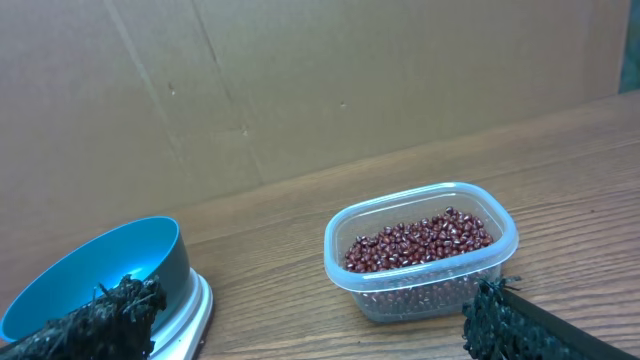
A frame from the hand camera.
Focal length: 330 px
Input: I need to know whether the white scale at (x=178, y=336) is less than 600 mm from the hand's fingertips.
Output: yes
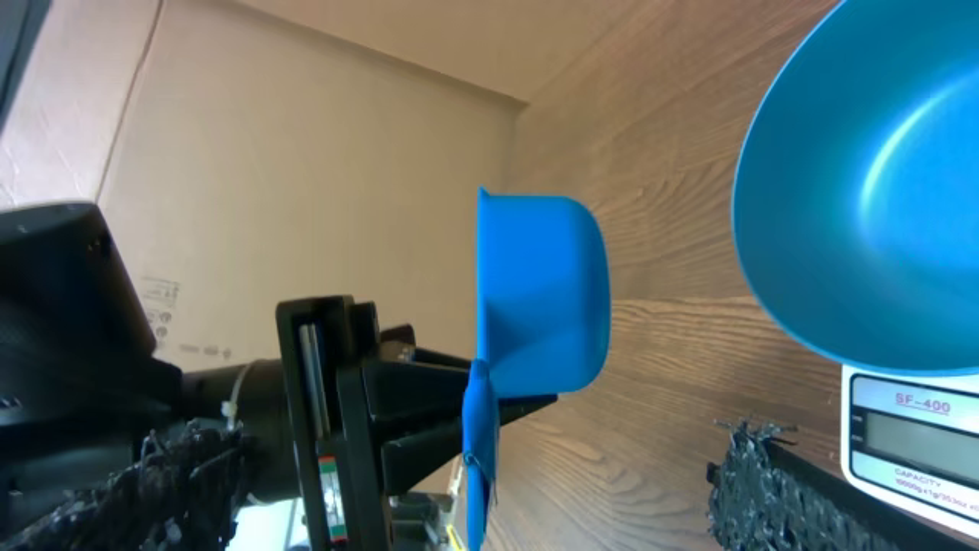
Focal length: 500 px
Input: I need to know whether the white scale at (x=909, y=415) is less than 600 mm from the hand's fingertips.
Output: yes
